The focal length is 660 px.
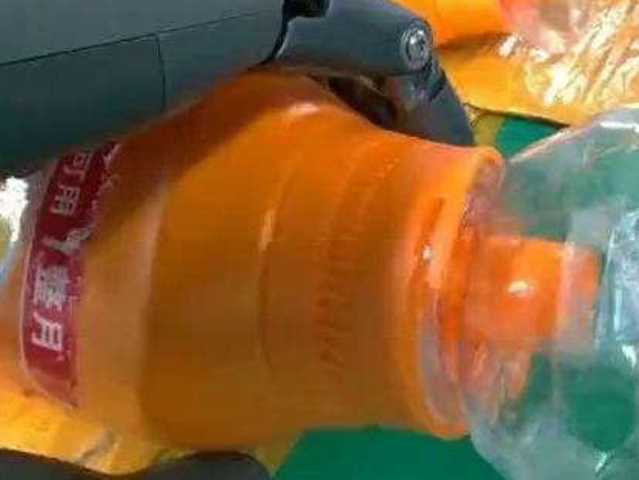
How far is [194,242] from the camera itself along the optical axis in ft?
0.40

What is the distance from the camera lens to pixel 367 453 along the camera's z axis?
16.3cm

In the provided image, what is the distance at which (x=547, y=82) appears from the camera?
25.3cm

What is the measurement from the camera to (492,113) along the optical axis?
0.25m

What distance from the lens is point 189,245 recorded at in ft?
0.40

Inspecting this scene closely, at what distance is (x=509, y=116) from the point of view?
25.1cm
